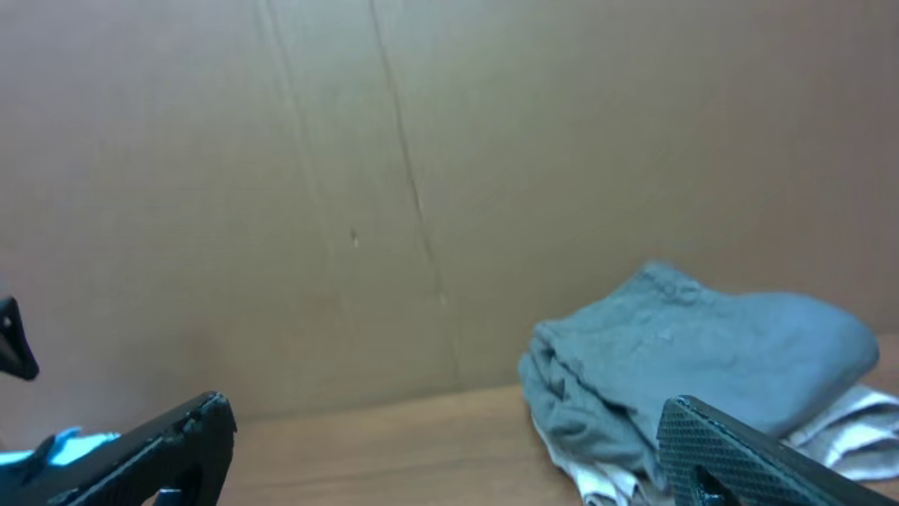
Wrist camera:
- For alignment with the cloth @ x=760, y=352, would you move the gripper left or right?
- right
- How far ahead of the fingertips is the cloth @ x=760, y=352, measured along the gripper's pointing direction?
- 26.4 cm
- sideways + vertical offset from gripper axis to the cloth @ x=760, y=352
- right by 28.3 cm, down by 18.1 cm
